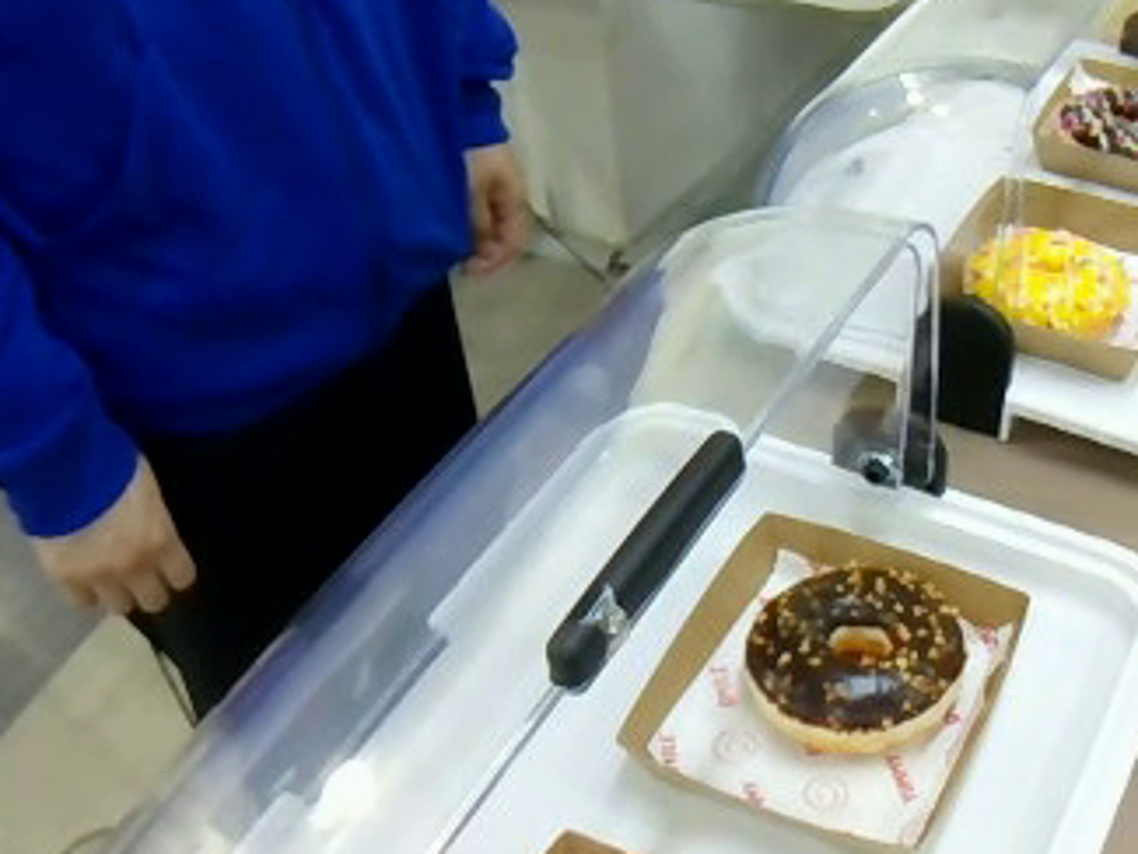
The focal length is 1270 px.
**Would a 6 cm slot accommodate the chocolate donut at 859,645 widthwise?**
No

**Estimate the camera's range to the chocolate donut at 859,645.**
54 cm

